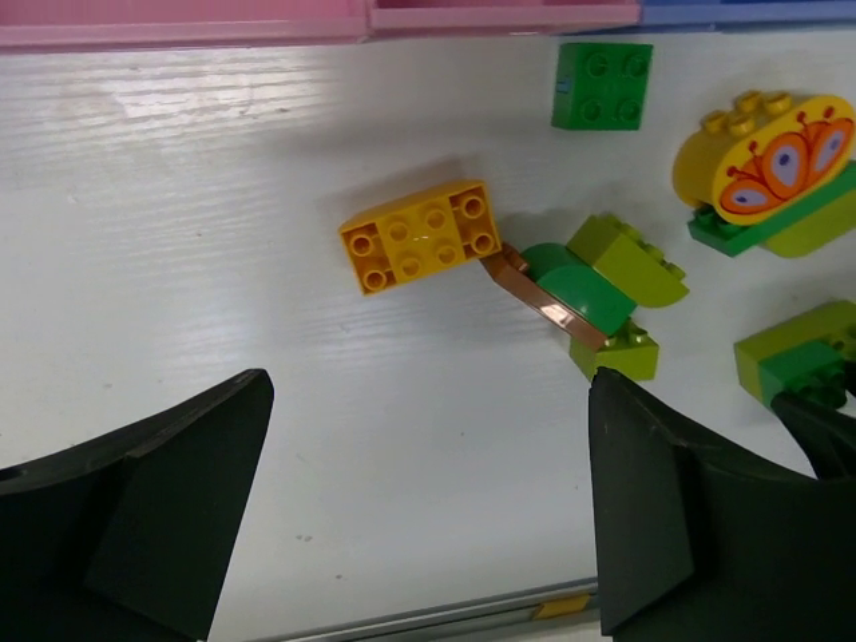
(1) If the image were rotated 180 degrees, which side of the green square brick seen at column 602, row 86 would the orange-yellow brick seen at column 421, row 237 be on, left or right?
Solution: Right
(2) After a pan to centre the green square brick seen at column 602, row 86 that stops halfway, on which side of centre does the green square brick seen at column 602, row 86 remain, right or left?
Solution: Right
